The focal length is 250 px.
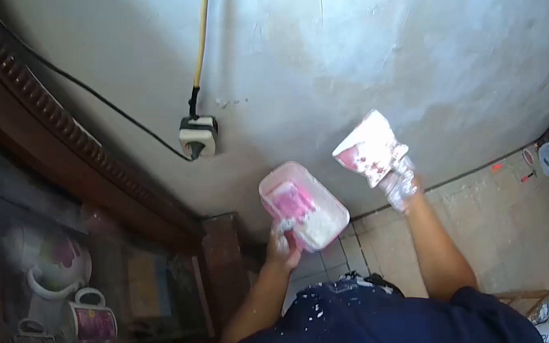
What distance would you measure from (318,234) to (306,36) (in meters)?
0.397

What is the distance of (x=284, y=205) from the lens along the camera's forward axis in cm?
57.4

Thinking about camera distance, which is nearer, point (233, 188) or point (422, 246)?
point (422, 246)

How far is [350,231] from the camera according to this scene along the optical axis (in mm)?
1440

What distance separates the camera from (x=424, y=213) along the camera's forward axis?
0.395 meters

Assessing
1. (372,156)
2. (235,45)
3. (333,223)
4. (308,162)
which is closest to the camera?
(235,45)

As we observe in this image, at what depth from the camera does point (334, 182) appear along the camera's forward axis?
901 millimetres

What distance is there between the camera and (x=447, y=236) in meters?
0.360

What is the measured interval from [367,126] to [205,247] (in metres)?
0.608

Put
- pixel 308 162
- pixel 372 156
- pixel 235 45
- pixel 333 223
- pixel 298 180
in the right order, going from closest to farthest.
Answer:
pixel 235 45 < pixel 372 156 < pixel 333 223 < pixel 298 180 < pixel 308 162

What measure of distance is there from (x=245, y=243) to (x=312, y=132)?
0.573 meters

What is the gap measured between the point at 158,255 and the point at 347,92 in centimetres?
57.5

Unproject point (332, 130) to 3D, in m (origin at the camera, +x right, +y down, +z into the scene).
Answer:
(0.151, -0.108, 0.632)

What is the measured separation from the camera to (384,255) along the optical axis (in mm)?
1320

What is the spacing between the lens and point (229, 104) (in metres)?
0.468

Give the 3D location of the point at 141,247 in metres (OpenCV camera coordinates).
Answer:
(-0.289, 0.157, 0.462)

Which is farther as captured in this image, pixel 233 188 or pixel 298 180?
pixel 233 188

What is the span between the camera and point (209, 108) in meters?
0.457

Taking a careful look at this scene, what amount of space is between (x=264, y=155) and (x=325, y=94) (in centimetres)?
23.4

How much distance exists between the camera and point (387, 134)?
0.448 m

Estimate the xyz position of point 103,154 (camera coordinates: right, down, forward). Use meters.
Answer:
(-0.308, -0.035, 0.370)

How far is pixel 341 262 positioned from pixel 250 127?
107.8cm
